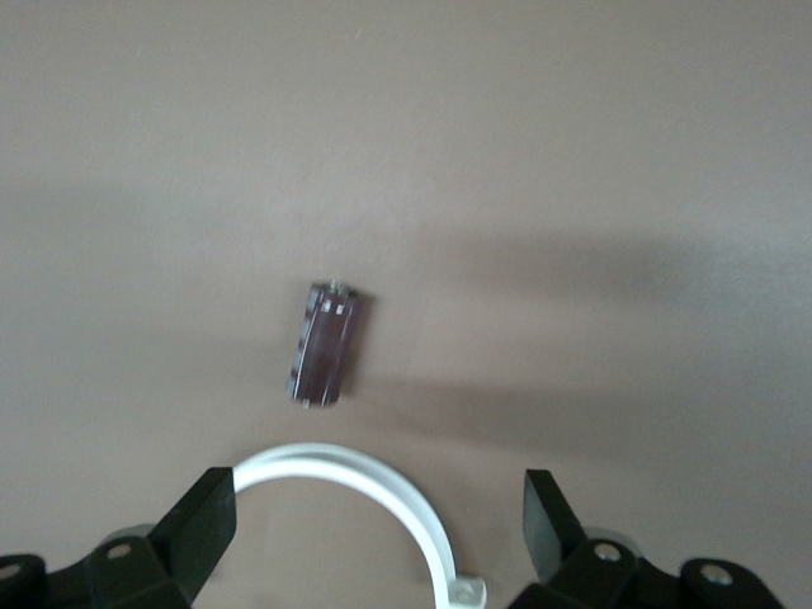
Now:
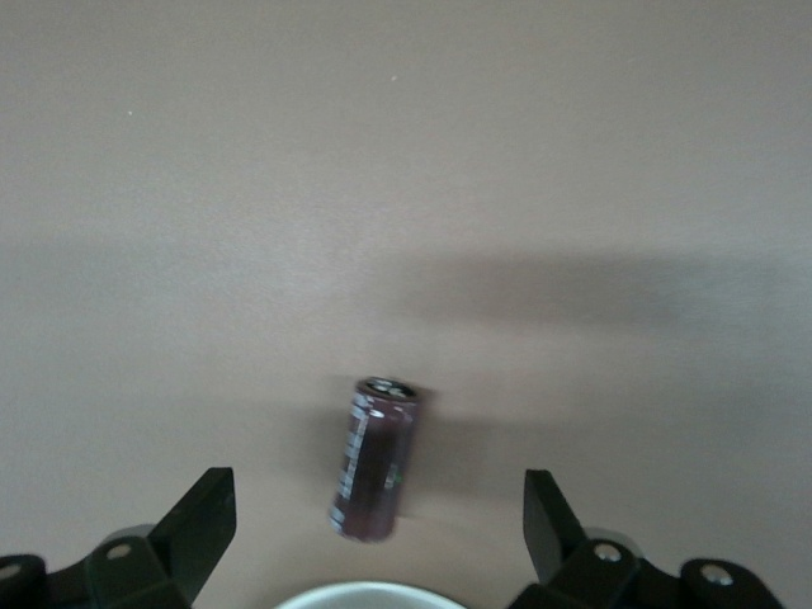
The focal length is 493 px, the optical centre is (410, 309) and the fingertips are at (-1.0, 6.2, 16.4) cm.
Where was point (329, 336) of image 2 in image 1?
[295, 248]
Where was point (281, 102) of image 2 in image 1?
[265, 47]
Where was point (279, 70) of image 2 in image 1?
[265, 19]
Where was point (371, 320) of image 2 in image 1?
[330, 237]
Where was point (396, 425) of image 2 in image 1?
[340, 317]
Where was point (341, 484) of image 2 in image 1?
[295, 360]
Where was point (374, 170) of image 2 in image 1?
[339, 112]
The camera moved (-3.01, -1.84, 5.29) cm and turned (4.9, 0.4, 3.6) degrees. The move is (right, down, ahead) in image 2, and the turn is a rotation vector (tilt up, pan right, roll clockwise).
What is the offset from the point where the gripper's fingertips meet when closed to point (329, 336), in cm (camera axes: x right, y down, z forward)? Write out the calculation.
Same point in image 1: (295, 248)
Lens distortion: small
Corrected for the turn = (295, 248) rotated by (-4.9, -0.4, -3.6) degrees = (290, 298)
Parallax in x = 290 − 329 = -39 px
Pixels from centre = 290 − 410 = -120 px
Depth = (focal length × move right − pixels from centre × move ahead) / parallax = (493 × (-3.01) − (-120) × 5.29) / (-39) = (-1483.93 − (-634.8)) / (-39) = -849.13 / (-39) = 21.8 cm
Right of the camera = (x − centre x) × depth / focal length = (329 − 410) × 21.8 / 493 = -3.6 cm
Down from the camera = (y − centre y) × depth / focal length = (336 − 309) × 21.8 / 493 = 1.2 cm
Offset = (right, down, depth) − fingertips = (-3.6, 1.2, 21.8) − (-1.0, 6.2, 16.4) = (-2.6, -5.0, 5.4) cm
If I closed now, would that point be between the fingertips? no
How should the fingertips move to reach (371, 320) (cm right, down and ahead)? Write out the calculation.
Same point in image 1: (330, 237)
Lens distortion: small
Corrected for the turn = (330, 237) rotated by (-4.9, -0.4, -3.6) degrees = (324, 285)
Parallax in x = 324 − 371 = -47 px
Pixels from centre = 324 − 410 = -86 px
Depth = (focal length × move right − pixels from centre × move ahead) / parallax = (493 × (-3.01) − (-86) × 5.29) / (-47) = (-1483.93 − (-454.94)) / (-47) = -1028.99 / (-47) = 21.9 cm
Right of the camera = (x − centre x) × depth / focal length = (371 − 410) × 21.9 / 493 = -1.7 cm
Down from the camera = (y − centre y) × depth / focal length = (320 − 309) × 21.9 / 493 = 0.5 cm
Offset = (right, down, depth) − fingertips = (-1.7, 0.5, 21.9) − (-1.0, 6.2, 16.4) = (-0.7, -5.7, 5.5) cm
If I closed now, would that point be between the fingertips? no
